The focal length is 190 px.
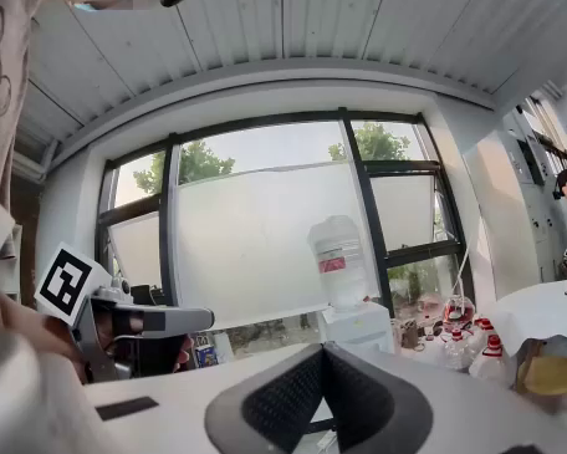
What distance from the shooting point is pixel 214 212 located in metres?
1.59

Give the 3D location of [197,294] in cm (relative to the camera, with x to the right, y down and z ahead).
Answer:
(-71.1, 51.8, 144.5)

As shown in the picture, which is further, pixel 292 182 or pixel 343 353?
pixel 292 182

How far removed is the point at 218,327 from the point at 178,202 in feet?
3.65

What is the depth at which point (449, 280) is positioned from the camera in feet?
4.58

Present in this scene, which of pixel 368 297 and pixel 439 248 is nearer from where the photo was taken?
pixel 368 297

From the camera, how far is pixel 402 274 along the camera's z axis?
4.833 ft

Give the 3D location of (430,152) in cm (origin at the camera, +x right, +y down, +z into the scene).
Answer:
(150.0, -85.1, 157.9)

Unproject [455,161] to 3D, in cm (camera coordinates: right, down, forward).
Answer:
(154.3, -68.1, 128.3)

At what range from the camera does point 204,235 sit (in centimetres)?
154.9

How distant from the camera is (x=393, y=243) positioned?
1.42 metres

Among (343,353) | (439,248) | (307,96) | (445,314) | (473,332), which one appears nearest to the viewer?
(343,353)

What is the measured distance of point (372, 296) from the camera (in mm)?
1300

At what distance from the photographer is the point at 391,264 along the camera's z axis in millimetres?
1301

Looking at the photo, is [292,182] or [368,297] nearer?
[368,297]

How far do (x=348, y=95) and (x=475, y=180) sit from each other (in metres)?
1.37

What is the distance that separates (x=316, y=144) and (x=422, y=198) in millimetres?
1137

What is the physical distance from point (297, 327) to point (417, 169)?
1792 millimetres

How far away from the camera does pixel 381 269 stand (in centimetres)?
128.2

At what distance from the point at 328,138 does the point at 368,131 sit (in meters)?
0.47

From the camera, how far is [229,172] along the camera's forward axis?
1.67 meters

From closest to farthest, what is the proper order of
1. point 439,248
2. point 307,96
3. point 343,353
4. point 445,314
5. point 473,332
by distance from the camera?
point 343,353 < point 473,332 < point 445,314 < point 439,248 < point 307,96

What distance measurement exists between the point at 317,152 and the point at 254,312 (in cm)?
145.7
